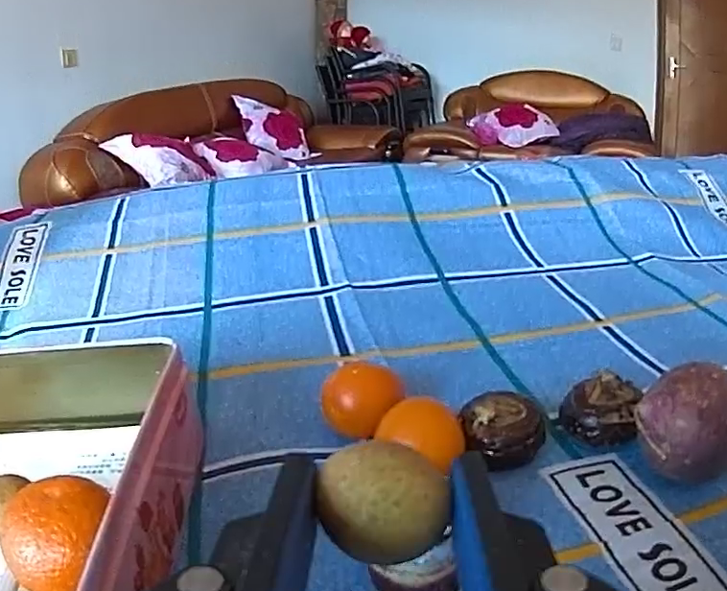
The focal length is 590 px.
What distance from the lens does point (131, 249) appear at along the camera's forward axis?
0.413m

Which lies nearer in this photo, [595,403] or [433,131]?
[595,403]

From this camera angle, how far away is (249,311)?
360 millimetres

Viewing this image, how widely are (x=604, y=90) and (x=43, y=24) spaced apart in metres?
3.341

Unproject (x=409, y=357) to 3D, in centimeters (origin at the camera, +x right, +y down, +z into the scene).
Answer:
(2.4, 3.3, 31.0)

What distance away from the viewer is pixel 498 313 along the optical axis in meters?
0.353

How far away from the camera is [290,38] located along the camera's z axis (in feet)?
13.100

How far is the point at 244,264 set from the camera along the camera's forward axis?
40.3cm

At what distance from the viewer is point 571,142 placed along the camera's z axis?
3250 millimetres

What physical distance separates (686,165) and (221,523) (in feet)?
1.810

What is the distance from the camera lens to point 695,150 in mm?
3724

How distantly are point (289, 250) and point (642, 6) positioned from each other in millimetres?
4210

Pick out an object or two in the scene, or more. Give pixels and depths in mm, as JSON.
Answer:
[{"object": "orange", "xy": [55, 536], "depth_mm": 149}]

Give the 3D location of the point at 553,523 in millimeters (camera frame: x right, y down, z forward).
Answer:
(68, 81, 190)

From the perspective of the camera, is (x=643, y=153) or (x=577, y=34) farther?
(x=577, y=34)

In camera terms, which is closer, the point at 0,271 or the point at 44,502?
the point at 44,502

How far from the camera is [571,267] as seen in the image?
0.408m

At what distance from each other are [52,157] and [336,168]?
86.28 inches
